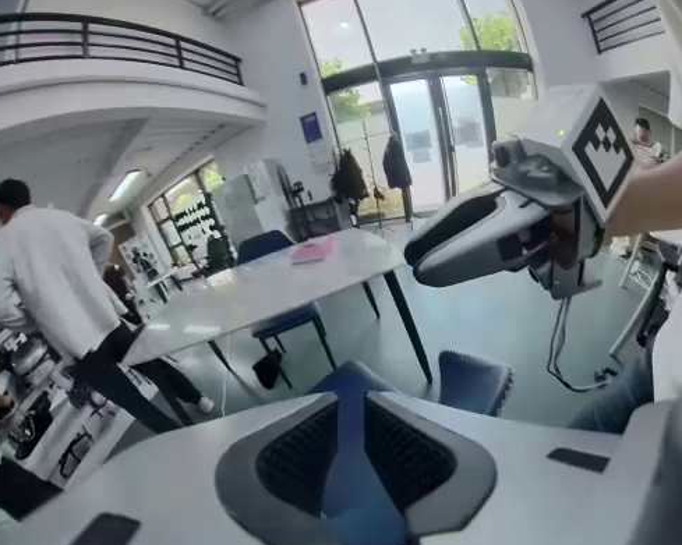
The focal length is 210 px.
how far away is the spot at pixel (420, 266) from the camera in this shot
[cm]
Close to 14.2 centimeters.
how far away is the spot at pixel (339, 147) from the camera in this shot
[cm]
Close to 341.8 centimeters.
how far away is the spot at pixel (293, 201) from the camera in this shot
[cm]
Close to 357.2 centimeters.
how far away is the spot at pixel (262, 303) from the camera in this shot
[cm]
Close to 67.0 centimeters.
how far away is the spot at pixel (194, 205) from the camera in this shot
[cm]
Close to 454.4 centimeters.
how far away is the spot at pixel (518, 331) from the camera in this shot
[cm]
Close to 108.0 centimeters.
